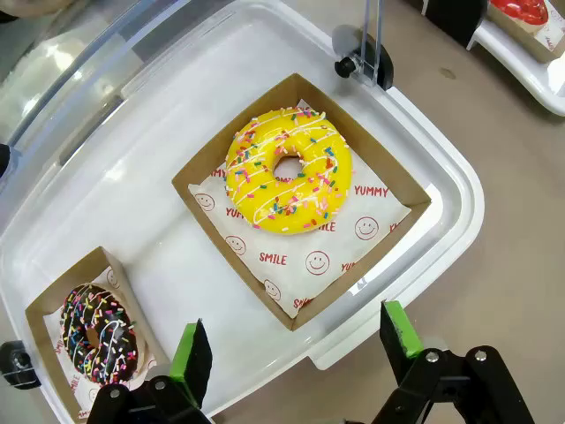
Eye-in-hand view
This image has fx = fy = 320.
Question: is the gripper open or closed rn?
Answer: Open

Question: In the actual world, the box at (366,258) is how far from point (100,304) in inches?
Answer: 8.2 in

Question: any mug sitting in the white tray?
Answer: No, no mug there

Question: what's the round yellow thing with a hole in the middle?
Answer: It's a donut with yellow icing and colorful sprinkles.

